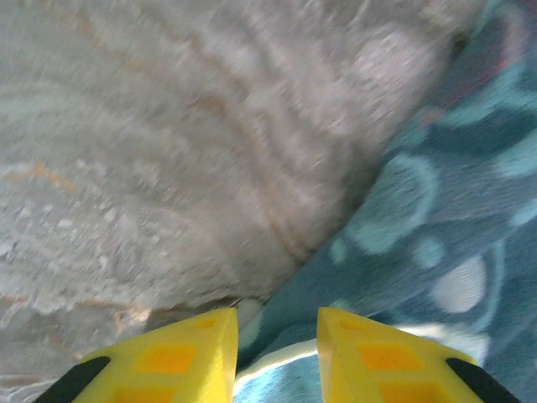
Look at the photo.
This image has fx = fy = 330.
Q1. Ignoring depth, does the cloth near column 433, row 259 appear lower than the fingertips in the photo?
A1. no

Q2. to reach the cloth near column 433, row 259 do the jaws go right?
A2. yes

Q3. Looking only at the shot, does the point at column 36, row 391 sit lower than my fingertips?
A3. yes

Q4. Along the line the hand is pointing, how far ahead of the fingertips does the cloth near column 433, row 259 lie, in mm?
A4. 22mm

